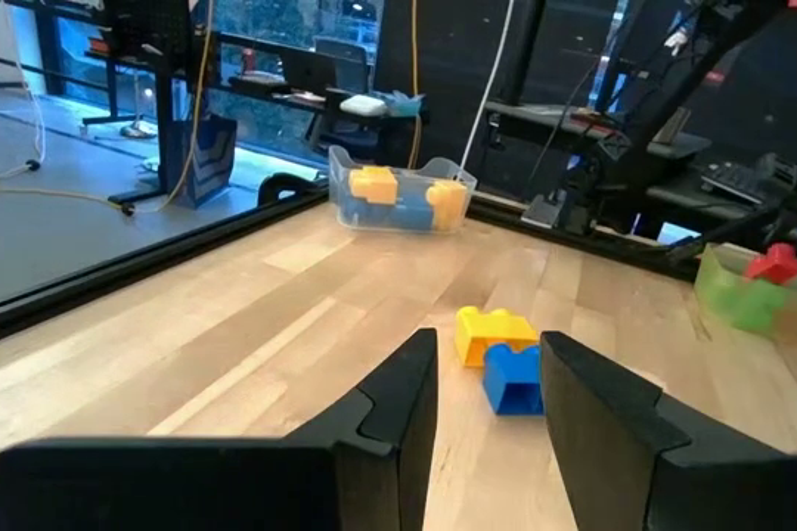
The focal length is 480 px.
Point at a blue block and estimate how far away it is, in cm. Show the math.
Position in the image: (512, 369)
Edge pixels: (512, 353), (512, 413)
Size in the image = 413 - 353 = 60 px
Real size ≈ 4.6 cm
Distance = focal length * real size / size in the image = 480 * 4.6 / 60 = 36.8 cm
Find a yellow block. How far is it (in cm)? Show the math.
Position in the image: (372, 182)
Edge pixels: (350, 185), (396, 185)
Size in the image = 396 - 350 = 46 px
Real size ≈ 5.9 cm
Distance = focal length * real size / size in the image = 480 * 5.9 / 46 = 61.6 cm
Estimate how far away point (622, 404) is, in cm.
7.0
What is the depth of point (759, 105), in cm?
276.1
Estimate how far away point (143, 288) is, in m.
0.423
